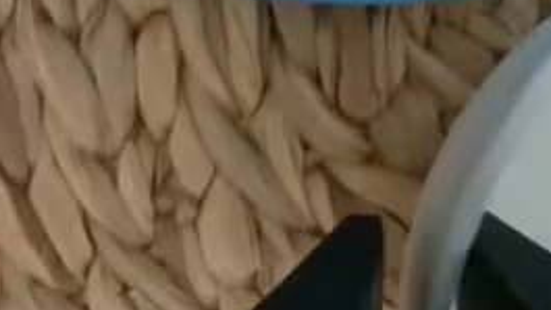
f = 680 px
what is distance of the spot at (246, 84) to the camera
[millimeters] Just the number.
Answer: 158
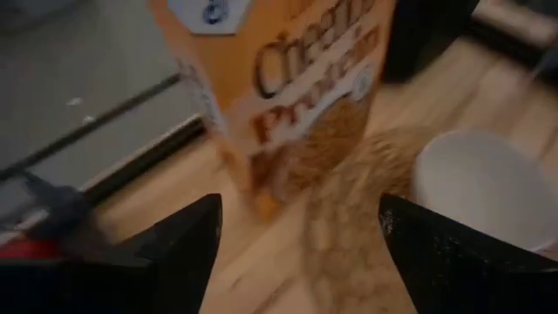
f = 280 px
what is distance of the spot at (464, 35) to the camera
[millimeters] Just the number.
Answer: 594
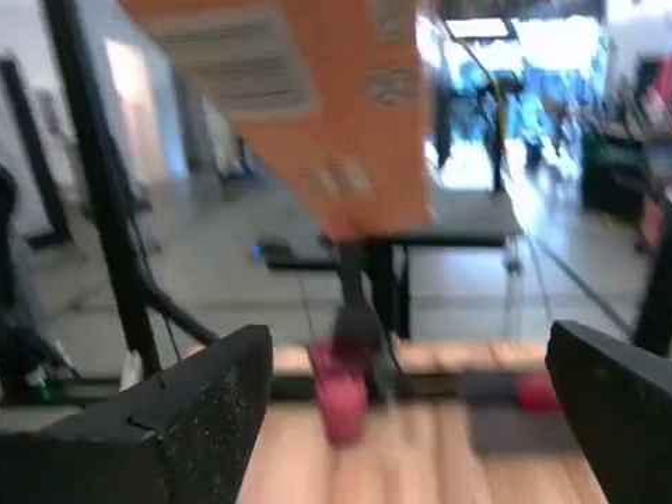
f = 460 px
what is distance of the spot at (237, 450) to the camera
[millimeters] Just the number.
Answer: 87
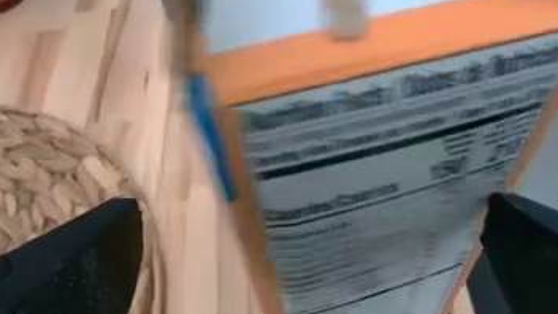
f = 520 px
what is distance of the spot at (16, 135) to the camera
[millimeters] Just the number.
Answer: 443
